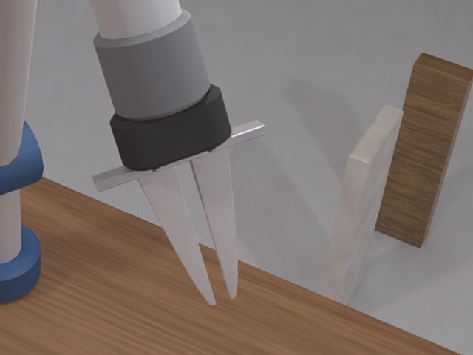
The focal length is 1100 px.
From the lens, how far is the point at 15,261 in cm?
97.3

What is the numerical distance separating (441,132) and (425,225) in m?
0.23

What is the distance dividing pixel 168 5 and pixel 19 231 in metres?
0.43

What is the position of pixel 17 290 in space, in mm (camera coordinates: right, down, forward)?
(-194, 100, 975)

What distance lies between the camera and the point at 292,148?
2.46 metres

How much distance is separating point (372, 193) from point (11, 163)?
1094 millimetres

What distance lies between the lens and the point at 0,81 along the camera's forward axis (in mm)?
819

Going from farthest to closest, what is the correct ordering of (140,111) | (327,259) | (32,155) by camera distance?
(327,259) > (32,155) > (140,111)

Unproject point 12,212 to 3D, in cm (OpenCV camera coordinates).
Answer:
(-19.1, 3.0, 94.0)

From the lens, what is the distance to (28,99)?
249.5 centimetres

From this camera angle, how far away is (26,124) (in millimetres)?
914

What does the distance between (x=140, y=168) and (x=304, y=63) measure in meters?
2.12

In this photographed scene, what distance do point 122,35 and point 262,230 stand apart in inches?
65.56

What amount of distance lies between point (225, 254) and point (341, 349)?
34.0 centimetres

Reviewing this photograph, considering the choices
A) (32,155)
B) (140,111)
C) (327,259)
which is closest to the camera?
(140,111)

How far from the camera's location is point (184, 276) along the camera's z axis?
1029mm

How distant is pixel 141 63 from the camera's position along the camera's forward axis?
0.59m

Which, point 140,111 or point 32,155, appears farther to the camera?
point 32,155

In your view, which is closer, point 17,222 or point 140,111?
point 140,111

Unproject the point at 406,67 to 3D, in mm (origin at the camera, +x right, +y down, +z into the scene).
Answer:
(425, -274, 2749)

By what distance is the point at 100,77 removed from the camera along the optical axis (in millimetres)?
2587

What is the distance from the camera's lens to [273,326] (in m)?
0.99
